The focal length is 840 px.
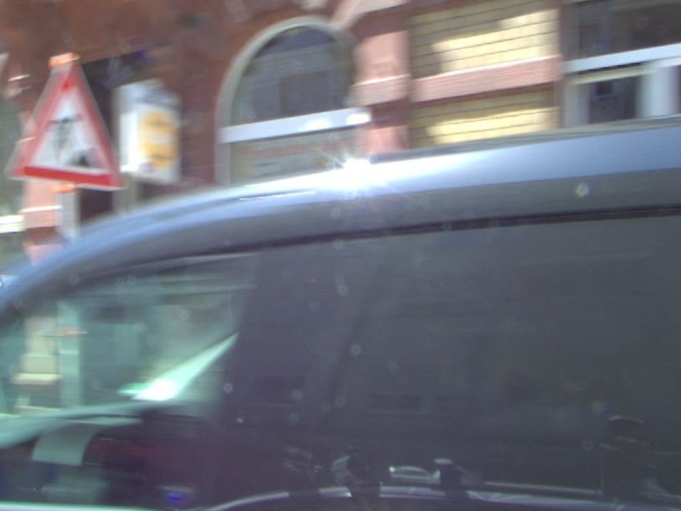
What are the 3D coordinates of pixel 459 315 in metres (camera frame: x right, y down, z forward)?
(0.19, 0.09, 1.34)

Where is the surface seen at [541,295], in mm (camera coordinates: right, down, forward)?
(302, 62, 1297)

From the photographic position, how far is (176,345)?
1.58 meters

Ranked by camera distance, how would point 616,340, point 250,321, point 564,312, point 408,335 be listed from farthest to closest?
point 250,321 → point 408,335 → point 564,312 → point 616,340

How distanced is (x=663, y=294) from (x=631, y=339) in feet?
0.29

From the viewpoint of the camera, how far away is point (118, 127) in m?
7.20

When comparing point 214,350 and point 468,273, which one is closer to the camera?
point 468,273

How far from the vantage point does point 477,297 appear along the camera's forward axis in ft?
4.39

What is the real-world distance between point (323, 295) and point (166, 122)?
6.37 m

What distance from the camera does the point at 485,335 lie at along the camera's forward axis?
1.30 m

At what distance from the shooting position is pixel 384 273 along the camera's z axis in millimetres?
1451

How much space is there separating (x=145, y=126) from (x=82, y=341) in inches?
242

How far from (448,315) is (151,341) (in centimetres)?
63

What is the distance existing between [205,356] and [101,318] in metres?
0.28

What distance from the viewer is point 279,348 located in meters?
1.46

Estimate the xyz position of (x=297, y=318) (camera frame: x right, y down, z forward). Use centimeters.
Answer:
(-8, 11, 148)

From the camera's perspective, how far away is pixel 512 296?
51.7 inches

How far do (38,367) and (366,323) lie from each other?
0.70m

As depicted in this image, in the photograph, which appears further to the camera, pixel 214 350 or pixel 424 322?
pixel 214 350

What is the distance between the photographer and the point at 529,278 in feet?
4.30

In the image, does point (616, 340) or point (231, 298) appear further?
point (231, 298)

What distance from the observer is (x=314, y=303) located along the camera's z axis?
56.9 inches

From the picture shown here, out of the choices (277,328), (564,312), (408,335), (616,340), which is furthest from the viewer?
(277,328)
